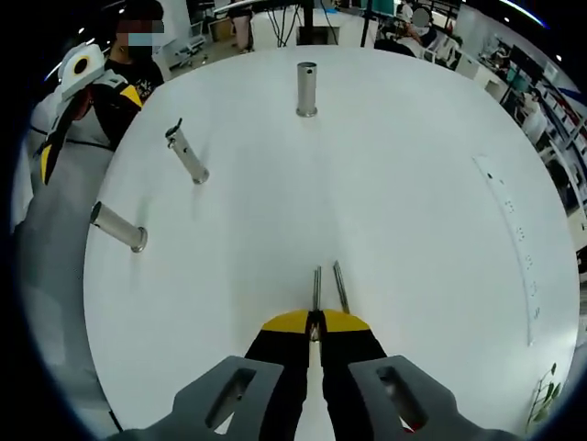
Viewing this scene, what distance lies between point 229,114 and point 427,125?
0.882 feet

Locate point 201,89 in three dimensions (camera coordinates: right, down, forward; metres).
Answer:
(-0.193, -0.250, 0.256)

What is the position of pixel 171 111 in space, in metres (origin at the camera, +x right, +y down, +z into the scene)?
(-0.233, -0.196, 0.233)

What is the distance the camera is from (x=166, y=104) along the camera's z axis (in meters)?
0.250

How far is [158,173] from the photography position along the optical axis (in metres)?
0.175

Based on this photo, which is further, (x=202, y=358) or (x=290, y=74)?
(x=290, y=74)

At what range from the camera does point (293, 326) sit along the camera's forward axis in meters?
0.089

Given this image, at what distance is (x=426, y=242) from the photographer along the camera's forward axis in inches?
5.52

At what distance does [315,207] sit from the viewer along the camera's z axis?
153 millimetres

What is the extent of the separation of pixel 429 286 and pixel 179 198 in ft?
0.770

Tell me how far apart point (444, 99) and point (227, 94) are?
40.3 centimetres

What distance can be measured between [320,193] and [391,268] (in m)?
0.082

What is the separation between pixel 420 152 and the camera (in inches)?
7.15

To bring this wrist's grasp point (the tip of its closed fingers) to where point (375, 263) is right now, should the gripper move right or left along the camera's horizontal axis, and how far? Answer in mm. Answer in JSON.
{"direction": "right", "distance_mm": 47}

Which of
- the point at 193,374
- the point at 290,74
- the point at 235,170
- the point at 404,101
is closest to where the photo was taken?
the point at 193,374

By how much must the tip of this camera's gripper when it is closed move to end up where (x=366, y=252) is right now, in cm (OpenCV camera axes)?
(4.1, -4.2, 1.3)

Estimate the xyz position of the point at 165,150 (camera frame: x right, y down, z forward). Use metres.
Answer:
(-0.181, -0.097, 0.190)

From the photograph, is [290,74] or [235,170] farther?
[290,74]

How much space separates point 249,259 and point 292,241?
34 millimetres

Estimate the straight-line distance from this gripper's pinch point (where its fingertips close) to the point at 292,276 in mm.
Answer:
30

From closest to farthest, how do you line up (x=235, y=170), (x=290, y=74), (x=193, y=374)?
(x=193, y=374), (x=235, y=170), (x=290, y=74)

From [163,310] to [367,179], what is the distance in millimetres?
210

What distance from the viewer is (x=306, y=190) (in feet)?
0.522

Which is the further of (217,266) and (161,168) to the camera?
(161,168)

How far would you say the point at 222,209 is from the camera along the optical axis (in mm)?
153

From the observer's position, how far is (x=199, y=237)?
0.143 m

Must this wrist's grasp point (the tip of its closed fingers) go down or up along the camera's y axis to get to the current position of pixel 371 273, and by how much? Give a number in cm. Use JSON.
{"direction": "up", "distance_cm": 2.7}
